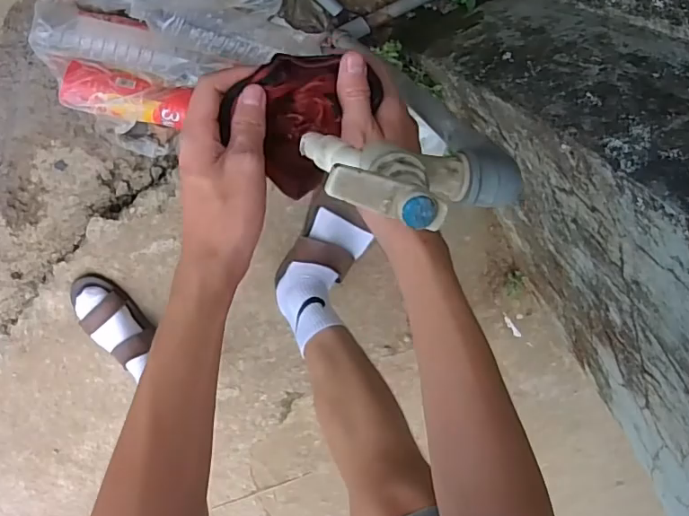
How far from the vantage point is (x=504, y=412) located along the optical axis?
0.326 meters

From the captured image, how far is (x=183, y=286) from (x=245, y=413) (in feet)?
2.635

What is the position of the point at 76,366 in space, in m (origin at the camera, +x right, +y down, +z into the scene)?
(-0.506, 0.201, 0.942)

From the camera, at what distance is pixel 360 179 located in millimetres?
236

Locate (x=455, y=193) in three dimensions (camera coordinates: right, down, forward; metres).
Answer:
(0.062, -0.037, 0.302)

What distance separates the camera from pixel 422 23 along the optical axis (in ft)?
2.540

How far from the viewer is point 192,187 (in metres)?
0.334

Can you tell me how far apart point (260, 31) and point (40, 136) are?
376 mm

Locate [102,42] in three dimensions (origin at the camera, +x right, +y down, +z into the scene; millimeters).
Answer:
(-302, -304, 652)

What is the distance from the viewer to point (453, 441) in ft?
1.063

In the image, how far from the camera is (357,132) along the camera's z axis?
0.366 meters

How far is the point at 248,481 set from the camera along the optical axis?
1.177 metres

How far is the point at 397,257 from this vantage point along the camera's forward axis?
374 millimetres

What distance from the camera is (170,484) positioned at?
0.272 metres

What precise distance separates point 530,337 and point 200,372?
0.832 meters
